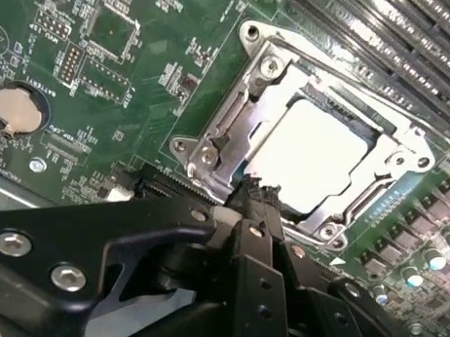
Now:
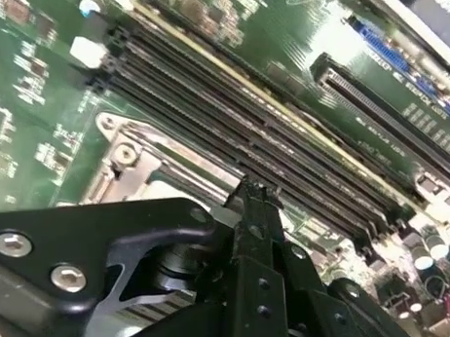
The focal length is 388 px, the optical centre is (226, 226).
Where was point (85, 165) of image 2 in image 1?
[213, 88]
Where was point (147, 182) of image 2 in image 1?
[288, 105]
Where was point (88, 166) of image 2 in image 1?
[216, 89]
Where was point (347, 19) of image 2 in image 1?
out of view
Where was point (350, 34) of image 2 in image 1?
out of view
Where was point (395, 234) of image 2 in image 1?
out of view
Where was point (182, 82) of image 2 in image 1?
out of view
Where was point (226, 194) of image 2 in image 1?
[370, 119]
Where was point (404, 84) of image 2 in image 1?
out of view
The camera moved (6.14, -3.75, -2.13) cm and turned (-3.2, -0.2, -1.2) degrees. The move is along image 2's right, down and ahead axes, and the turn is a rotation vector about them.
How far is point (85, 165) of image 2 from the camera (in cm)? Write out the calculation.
In image 1: (213, 88)
Lens distortion: small
With the camera's turn undone = (213, 88) rotated by (3.2, 0.2, 1.2) degrees = (217, 63)
Shift in x = 217 − 85 = 132 px
Pixels from centre = 217 − 226 = -9 px
Depth = (focal length × move right − pixels from centre × move ahead) / shift = (388 × 6.14 − (-9) × (-2.13)) / 132 = (2382.32 − 19.17) / 132 = 2363.15 / 132 = 17.9 cm
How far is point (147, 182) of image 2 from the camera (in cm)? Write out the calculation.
In image 1: (288, 105)
Lens distortion: small
With the camera's turn undone = (288, 105) rotated by (3.2, 0.2, 1.2) degrees = (293, 82)
Shift in x = 293 − 147 = 146 px
Pixels from centre = 293 − 226 = 67 px
Depth = (focal length × move right − pixels from centre × move ahead) / shift = (388 × 6.14 − 67 × (-2.13)) / 146 = (2382.32 − (-142.71)) / 146 = 2525.03 / 146 = 17.3 cm
